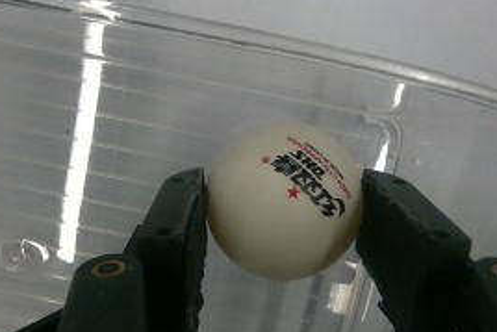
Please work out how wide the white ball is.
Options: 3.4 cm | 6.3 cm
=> 3.4 cm
